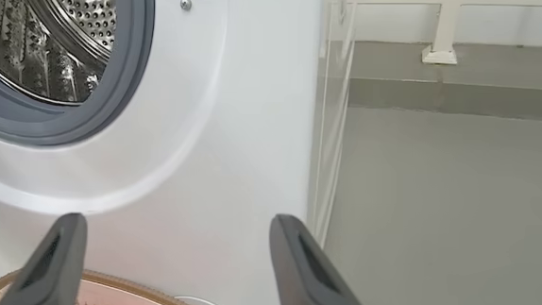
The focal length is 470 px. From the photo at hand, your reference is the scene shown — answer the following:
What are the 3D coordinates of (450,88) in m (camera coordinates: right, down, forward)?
(0.374, -0.138, 1.103)

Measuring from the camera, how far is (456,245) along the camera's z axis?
78.5 centimetres

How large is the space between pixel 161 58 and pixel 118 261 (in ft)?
0.819

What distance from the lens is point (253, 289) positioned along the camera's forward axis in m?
0.476

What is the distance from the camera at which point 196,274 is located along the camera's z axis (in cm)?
48.2

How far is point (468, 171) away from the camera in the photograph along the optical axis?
0.952 m

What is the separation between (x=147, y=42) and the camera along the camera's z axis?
1.233ft

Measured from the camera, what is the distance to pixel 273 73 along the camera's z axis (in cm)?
34.9

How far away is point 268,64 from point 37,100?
0.316 m

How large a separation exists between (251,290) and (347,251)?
0.320 meters

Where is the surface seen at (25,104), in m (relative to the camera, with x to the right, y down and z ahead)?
(-0.291, -0.058, 0.505)

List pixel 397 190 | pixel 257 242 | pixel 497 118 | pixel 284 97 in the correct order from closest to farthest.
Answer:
pixel 284 97
pixel 257 242
pixel 397 190
pixel 497 118

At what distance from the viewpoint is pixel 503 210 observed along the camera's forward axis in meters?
0.860

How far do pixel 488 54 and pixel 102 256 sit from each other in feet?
3.458

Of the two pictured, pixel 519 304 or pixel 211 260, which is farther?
pixel 519 304

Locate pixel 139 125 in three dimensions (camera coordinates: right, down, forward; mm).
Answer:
(-123, -26, 421)

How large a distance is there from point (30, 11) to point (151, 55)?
16.97 inches

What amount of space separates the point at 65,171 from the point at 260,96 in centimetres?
25.0

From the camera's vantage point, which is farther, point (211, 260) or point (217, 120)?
point (211, 260)

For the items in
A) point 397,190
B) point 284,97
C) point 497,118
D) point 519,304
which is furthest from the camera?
point 497,118

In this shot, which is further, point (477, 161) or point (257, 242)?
point (477, 161)

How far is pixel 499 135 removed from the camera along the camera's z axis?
1.056 m

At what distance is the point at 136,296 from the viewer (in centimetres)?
49.8
